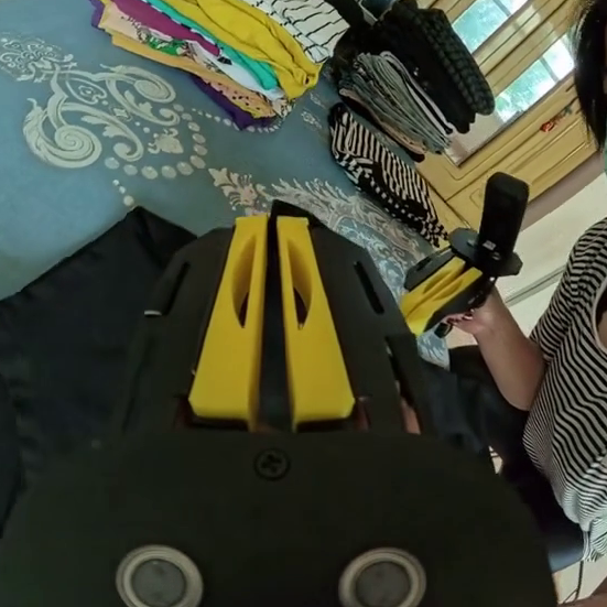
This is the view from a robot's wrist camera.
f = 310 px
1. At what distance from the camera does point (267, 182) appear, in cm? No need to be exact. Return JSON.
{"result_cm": 46}
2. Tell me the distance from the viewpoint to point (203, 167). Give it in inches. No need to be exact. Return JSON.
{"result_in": 15}
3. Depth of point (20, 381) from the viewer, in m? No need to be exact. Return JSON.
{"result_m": 0.18}
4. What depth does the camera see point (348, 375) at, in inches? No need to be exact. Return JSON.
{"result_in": 3}
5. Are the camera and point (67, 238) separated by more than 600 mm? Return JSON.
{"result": false}
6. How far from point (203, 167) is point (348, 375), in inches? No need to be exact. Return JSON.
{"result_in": 16}
